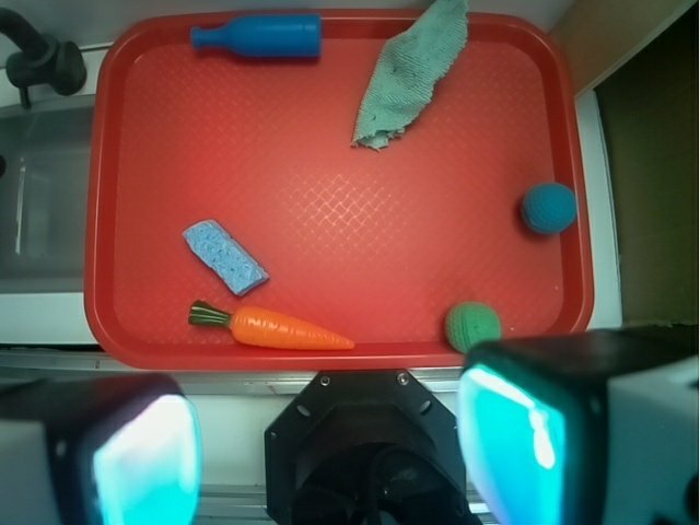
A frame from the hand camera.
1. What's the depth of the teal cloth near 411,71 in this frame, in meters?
about 0.293 m
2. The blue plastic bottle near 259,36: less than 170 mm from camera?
nope
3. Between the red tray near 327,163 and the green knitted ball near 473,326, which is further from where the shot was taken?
the red tray
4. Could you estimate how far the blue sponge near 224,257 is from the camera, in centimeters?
about 29.7 cm
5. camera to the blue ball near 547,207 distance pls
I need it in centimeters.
about 29.1 cm
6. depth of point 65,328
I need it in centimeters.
about 31.4 cm
